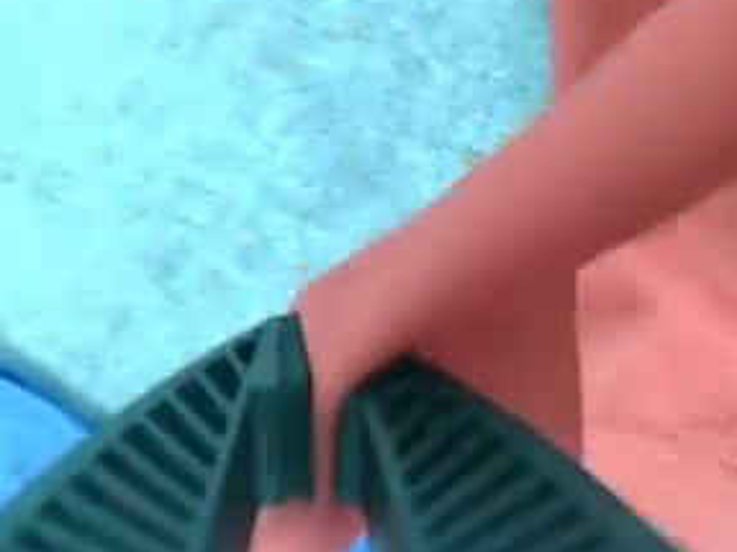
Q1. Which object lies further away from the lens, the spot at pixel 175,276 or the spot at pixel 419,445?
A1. spot at pixel 175,276

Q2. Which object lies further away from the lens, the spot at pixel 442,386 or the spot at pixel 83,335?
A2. spot at pixel 83,335

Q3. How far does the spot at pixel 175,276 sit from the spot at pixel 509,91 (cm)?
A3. 13

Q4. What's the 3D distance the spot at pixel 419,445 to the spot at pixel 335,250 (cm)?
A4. 23

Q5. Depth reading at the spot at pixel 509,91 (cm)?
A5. 32

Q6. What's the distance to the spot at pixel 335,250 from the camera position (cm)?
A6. 34

